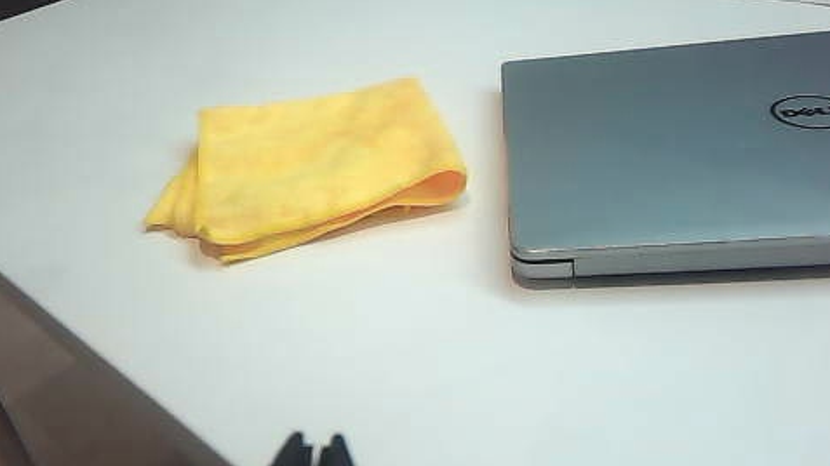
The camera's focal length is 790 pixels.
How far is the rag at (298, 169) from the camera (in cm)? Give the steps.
True span ~ 17.8 cm
Edges: (160, 197), (452, 139)
Apparent span = sqrt((452 - 160)**2 + (197 - 139)**2) = 298 px
Depth = focal length * true span / apparent span = 790 * 17.8 / 298 = 47.2 cm
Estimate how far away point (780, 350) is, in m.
0.304
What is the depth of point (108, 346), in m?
0.365
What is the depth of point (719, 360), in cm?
30.3
